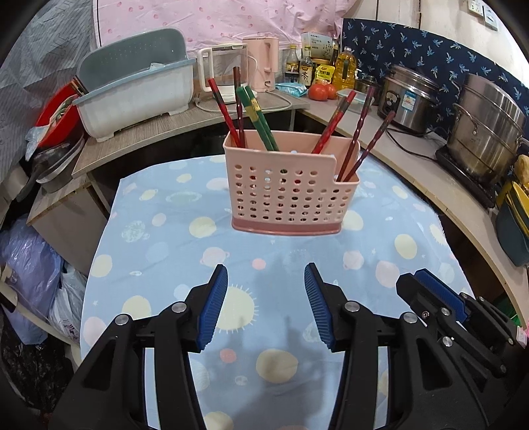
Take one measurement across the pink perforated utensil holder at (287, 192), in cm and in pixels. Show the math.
Actual size ≈ 15.9 cm
Opposite edges: (288, 235), (292, 132)
Apparent size = √((292 − 288)² + (235 − 132)²) = 103 px
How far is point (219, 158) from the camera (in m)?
0.479
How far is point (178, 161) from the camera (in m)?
0.476
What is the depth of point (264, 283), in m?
0.267
